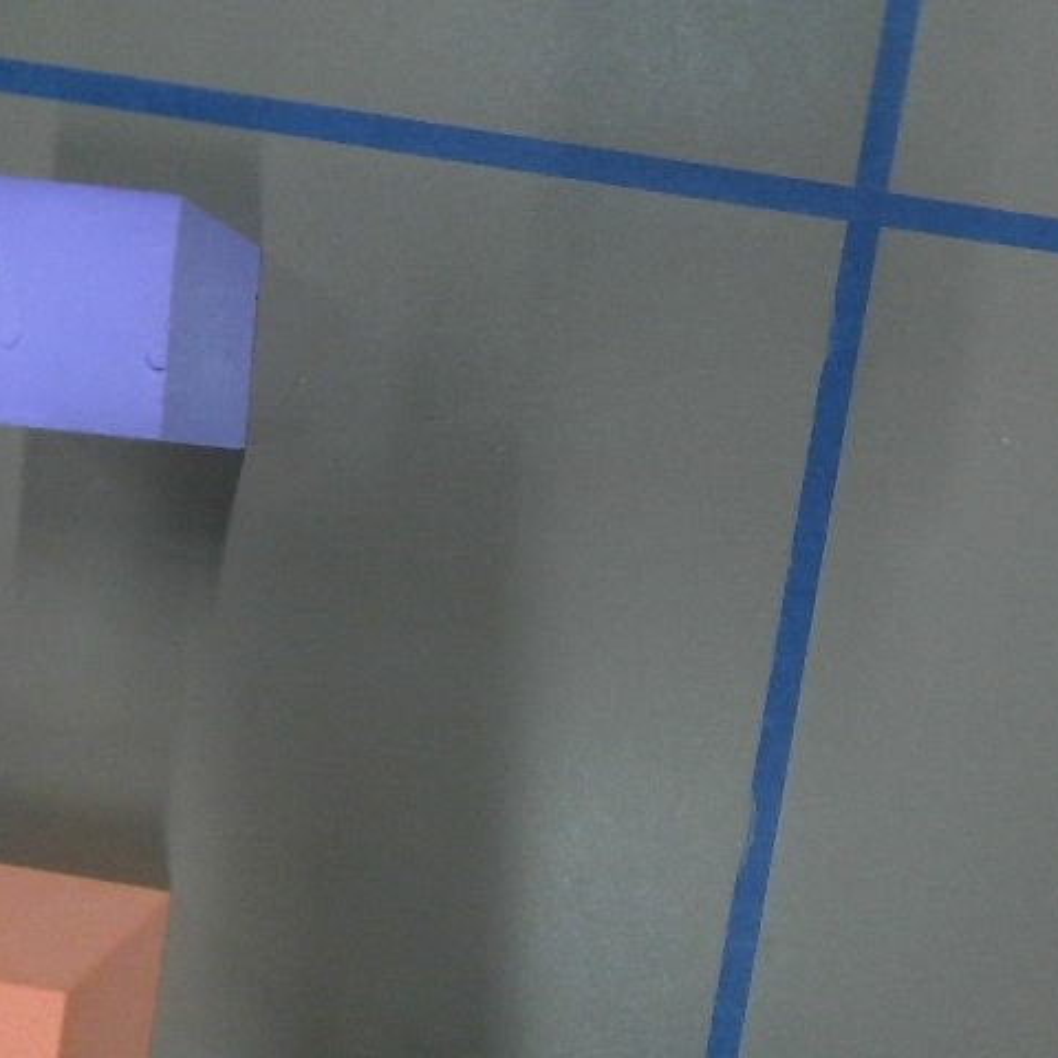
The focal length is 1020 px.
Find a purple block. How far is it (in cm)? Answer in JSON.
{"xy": [91, 309], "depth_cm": 25.4}
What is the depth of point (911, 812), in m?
0.33
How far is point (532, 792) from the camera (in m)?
0.33
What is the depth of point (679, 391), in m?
0.33
